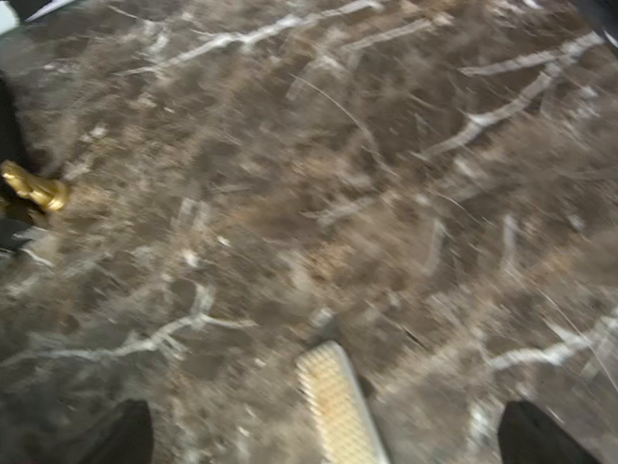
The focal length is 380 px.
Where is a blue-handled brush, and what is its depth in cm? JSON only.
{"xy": [352, 447], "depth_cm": 24.6}
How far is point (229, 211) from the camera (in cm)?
32.3
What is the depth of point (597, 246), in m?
0.27
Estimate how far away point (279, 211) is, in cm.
31.6
